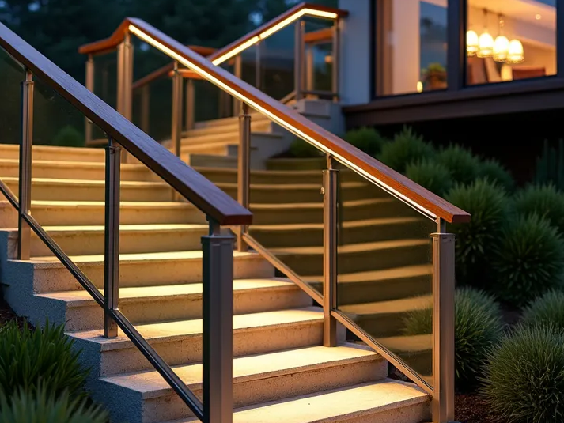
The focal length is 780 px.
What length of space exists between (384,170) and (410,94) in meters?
6.30

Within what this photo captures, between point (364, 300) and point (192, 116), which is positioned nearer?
point (364, 300)

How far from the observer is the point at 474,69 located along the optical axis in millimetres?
10406

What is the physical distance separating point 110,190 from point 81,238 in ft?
2.11

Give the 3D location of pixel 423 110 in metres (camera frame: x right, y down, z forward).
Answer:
(1.87, -1.34, 10.45)

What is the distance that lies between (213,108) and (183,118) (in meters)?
0.45

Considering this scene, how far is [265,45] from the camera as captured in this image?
9947mm

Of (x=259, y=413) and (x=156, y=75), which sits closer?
(x=259, y=413)

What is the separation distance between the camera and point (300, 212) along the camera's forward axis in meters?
5.26

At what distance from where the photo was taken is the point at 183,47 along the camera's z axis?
6.04 meters

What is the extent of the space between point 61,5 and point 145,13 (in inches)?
124

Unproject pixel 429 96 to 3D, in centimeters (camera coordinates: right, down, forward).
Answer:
(193, -151, 1031)

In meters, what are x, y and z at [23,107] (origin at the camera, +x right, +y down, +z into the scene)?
(-1.65, -0.67, 4.90)

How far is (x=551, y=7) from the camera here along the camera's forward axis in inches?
403

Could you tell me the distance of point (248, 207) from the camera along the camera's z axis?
571cm

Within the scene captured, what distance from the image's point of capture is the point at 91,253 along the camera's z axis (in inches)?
177

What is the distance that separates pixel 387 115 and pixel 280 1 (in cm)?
2098

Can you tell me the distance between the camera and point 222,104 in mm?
8049

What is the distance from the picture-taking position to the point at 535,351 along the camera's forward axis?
184 inches

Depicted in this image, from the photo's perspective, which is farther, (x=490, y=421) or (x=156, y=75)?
(x=156, y=75)

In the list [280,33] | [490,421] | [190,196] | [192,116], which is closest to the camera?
[190,196]

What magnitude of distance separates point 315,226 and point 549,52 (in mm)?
6074

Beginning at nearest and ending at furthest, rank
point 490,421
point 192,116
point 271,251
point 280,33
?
point 490,421 < point 271,251 < point 192,116 < point 280,33
